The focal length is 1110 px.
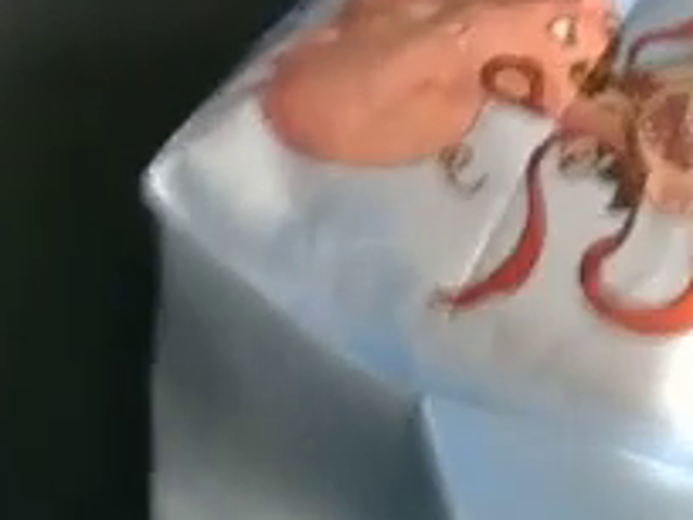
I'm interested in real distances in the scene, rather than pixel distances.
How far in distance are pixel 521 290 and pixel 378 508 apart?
0.096 feet

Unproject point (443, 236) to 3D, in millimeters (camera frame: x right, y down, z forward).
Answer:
(9, -2, 114)

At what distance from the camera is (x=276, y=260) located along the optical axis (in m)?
0.115

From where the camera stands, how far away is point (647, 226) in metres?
0.114

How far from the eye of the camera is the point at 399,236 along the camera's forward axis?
0.375 feet

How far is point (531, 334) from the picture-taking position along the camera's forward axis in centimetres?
10.8

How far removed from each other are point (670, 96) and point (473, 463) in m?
0.048

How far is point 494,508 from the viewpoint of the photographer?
0.353 feet

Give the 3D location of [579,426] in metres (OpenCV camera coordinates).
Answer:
(0.021, 0.016, 0.104)

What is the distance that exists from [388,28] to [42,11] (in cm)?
18.9

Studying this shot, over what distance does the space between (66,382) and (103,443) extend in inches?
0.68

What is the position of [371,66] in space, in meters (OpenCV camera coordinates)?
(0.002, -0.021, 0.129)

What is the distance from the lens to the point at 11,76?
0.927ft

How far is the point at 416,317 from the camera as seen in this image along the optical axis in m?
0.109

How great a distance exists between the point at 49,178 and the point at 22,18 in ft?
0.190

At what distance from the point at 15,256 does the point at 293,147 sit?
0.143 meters

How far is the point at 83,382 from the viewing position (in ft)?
0.745

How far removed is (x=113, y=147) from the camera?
269mm
